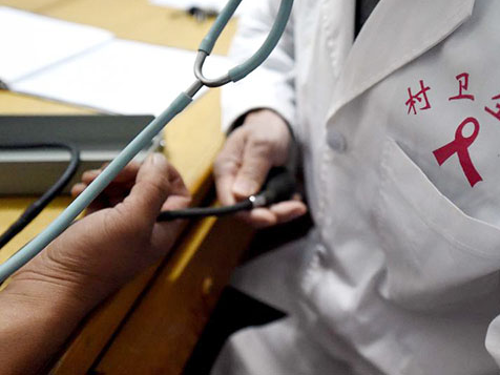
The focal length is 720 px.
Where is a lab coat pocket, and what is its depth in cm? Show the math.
Pixel: (434, 241)
Opposite edges: (379, 169), (480, 295)
Size in pixels = sqrt((480 - 379)^2 + (295 - 169)^2) = 161 px
Physical size ≈ 12.0 cm
Distance from the camera = focal length * physical size / size in pixels = 720 * 12.0 / 161 = 53.7 cm
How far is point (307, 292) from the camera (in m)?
0.65
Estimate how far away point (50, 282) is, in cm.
46.9
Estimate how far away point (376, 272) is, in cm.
59.0
